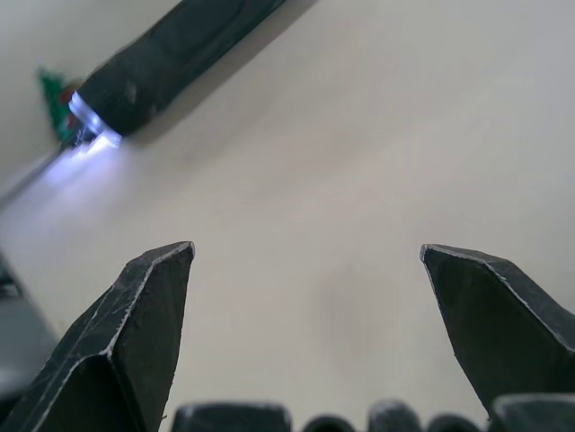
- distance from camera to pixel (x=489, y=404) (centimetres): 7.1
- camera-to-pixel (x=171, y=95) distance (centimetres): 20.7
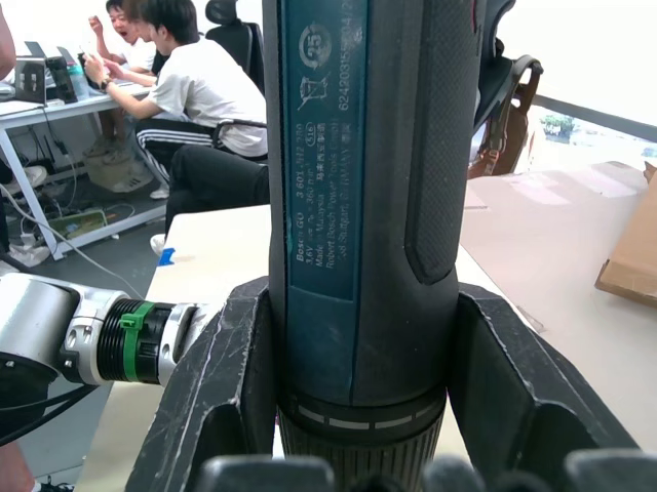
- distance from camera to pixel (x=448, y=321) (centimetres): 7.5
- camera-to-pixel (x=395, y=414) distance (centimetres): 7.5
